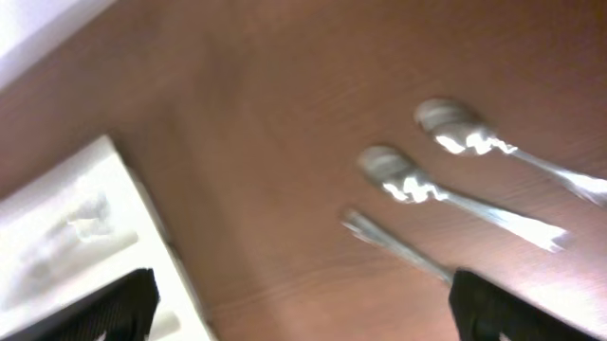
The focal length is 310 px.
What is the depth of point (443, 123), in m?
0.290
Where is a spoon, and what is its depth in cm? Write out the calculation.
Position in the image: (393, 173)
Endpoints: (358, 157), (556, 251)
Span in the image = √((556 − 358)² + (251 − 157)²) = 219 px
Actual span ≈ 19.4 cm
Distance = focal length × actual span ÷ span in the image = 310 × 19.4 ÷ 219 = 27.5 cm
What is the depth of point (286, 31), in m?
0.323
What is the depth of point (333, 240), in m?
0.320
